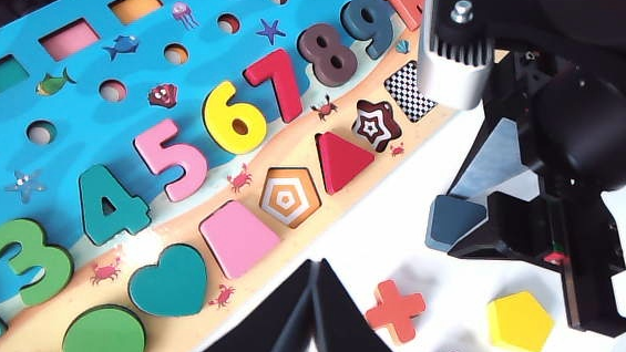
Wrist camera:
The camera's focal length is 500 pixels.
Q1. How far off is the red cross block at [393, 312] from the pink block at [238, 239] (mm)?
A1. Approximately 97 mm

Q2. For a two-finger grasp, how wide is the pink block at [238, 239] (mm)?
A2. Approximately 30 mm

